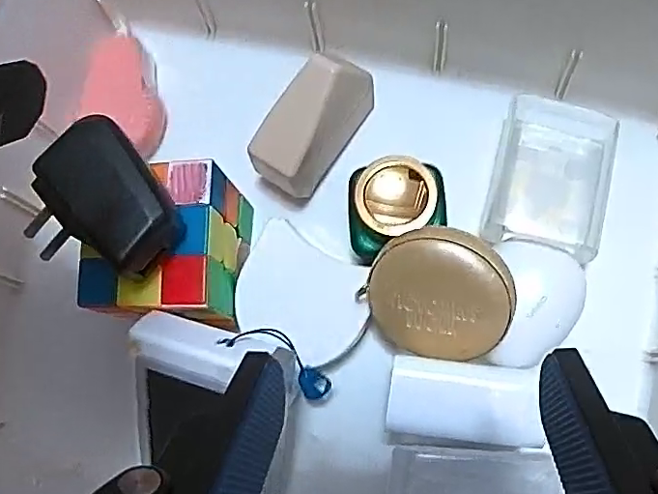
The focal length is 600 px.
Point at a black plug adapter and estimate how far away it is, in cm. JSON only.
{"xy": [106, 193], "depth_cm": 17.5}
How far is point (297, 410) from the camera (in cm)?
22.6
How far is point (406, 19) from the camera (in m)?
0.24
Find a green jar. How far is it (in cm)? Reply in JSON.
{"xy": [394, 204], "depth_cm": 21.1}
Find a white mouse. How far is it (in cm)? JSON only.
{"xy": [546, 311], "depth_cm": 22.5}
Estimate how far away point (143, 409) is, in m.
0.18
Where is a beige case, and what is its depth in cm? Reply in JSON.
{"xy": [307, 128], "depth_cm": 22.2}
